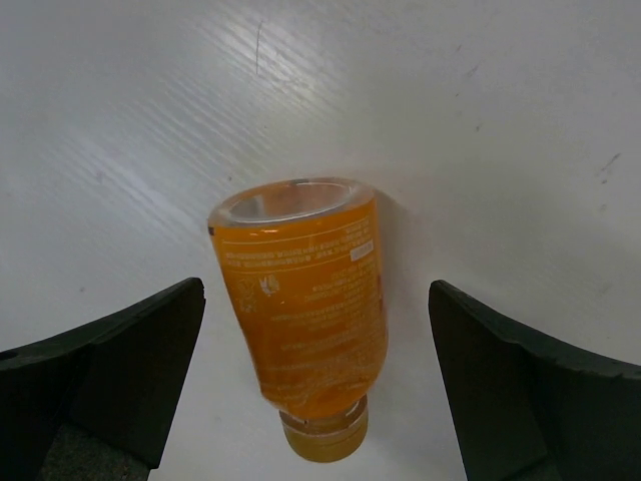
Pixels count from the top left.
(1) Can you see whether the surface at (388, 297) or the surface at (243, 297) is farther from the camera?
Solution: The surface at (388, 297)
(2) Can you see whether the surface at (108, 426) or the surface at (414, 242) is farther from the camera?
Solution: The surface at (414, 242)
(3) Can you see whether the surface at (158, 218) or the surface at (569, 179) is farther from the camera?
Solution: The surface at (158, 218)
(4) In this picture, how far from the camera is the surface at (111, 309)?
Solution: 20.5 centimetres
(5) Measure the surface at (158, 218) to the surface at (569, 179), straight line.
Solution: 18.7 centimetres
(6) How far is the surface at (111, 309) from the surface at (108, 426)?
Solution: 13.5 centimetres
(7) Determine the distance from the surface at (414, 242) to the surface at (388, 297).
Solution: 2.9 centimetres
